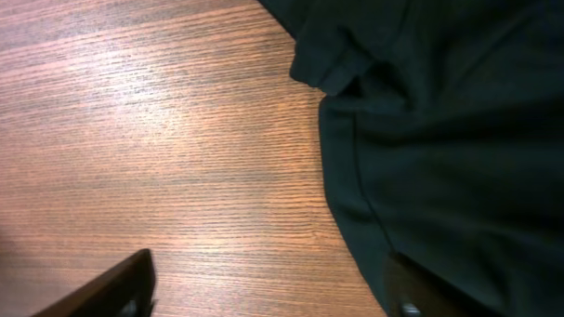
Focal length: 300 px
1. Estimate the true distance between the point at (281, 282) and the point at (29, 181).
approx. 0.202 m
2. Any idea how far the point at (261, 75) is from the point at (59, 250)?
approx. 0.217 m
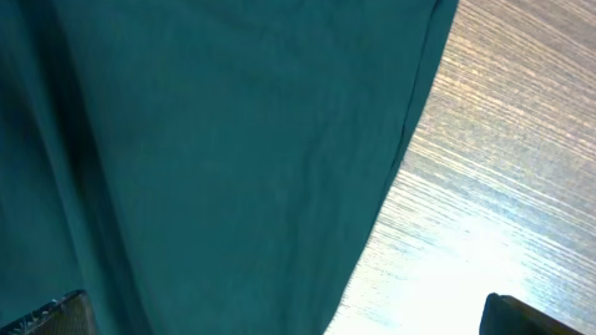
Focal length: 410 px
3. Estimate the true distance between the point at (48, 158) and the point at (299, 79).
approx. 0.167 m
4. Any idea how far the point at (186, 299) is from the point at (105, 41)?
approx. 0.172 m
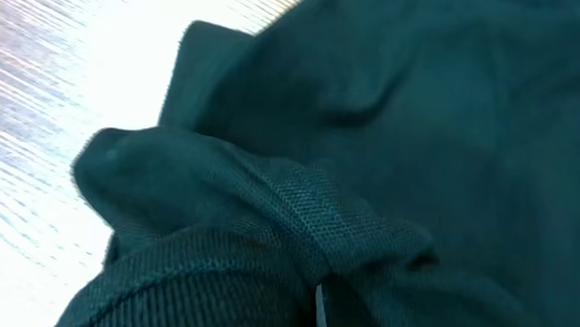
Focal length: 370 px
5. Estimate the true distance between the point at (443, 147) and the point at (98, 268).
approx. 0.183 m
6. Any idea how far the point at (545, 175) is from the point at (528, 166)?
approx. 0.010 m
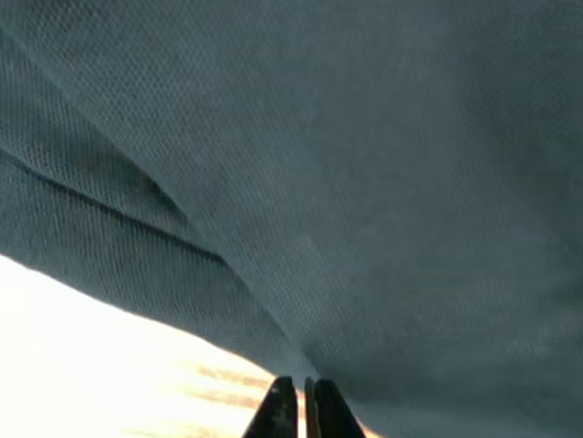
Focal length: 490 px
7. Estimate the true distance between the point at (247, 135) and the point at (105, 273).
approx. 0.046 m
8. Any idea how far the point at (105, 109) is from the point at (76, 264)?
approx. 0.037 m
